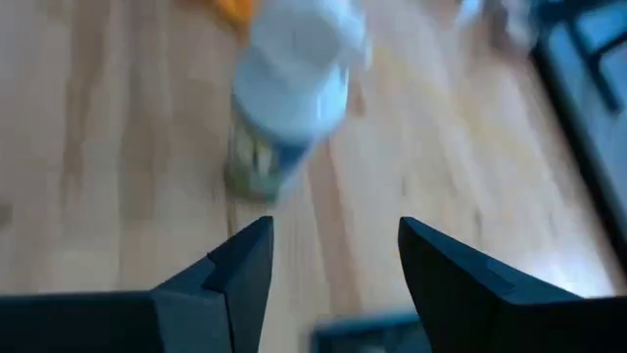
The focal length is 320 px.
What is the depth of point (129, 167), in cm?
29.0
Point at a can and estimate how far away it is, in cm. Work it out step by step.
Location: (284, 98)
Endpoints: (234, 76), (343, 115)
Size in the image = √((343 − 234)² + (115 − 76)²) = 116 px
True size ≈ 6.8 cm
Depth = focal length × true size / size in the image = 320 × 6.8 / 116 = 18.8 cm
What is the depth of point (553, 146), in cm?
45.1
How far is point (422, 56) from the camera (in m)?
0.433
